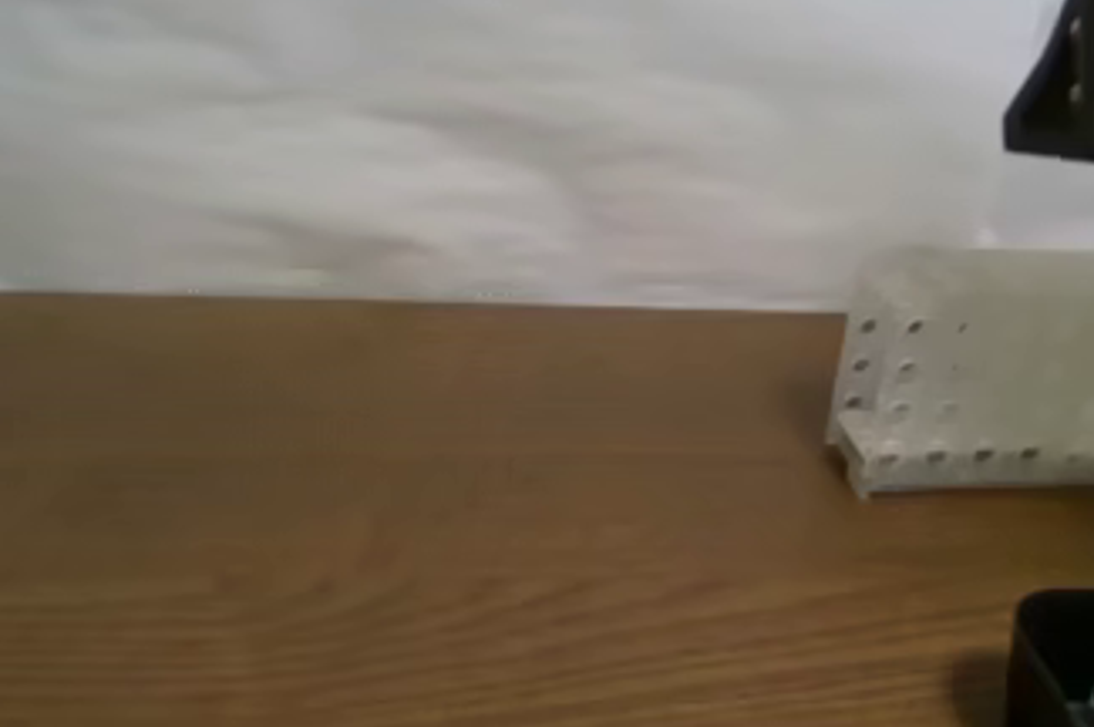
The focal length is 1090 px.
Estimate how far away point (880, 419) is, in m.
0.460
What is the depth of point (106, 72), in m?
0.553
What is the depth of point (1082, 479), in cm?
49.6
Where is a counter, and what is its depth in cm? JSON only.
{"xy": [227, 614], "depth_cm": 38.5}
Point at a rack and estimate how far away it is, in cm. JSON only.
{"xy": [1055, 371], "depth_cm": 46.0}
